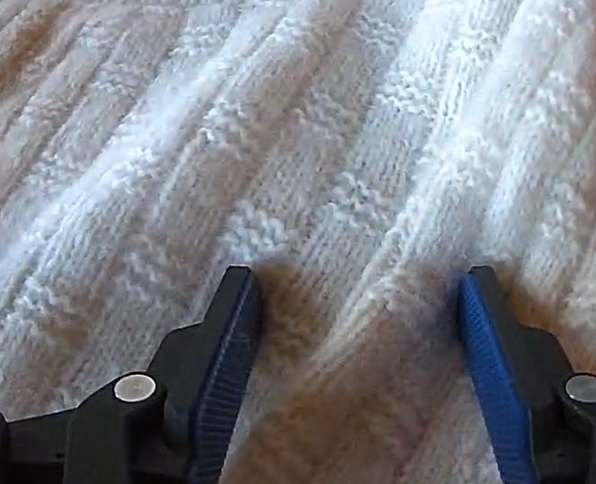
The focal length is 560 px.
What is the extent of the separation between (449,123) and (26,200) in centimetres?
11.9

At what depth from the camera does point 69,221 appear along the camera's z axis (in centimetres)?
13.4

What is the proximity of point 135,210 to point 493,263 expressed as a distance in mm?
86

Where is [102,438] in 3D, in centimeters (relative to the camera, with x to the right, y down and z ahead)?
(-2.9, 3.0, 7.5)

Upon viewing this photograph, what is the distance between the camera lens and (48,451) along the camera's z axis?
7.7 cm

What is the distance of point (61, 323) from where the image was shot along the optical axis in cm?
12.5

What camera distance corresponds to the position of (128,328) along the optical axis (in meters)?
0.127

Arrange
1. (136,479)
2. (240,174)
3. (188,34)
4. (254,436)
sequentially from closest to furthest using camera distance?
(136,479)
(254,436)
(240,174)
(188,34)

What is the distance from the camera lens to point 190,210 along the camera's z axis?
13.5 cm

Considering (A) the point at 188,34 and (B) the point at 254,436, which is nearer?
(B) the point at 254,436

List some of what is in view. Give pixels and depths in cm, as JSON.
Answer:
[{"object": "sweater", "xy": [205, 126], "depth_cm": 14.4}]

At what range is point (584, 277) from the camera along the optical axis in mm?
113

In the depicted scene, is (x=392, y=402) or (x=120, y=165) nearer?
(x=392, y=402)

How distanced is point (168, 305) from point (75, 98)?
77 mm

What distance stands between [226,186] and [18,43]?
106mm

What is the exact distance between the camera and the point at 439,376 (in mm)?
117

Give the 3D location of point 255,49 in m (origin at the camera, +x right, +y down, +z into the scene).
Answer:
(-0.013, -0.057, 0.158)

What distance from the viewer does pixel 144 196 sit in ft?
0.444
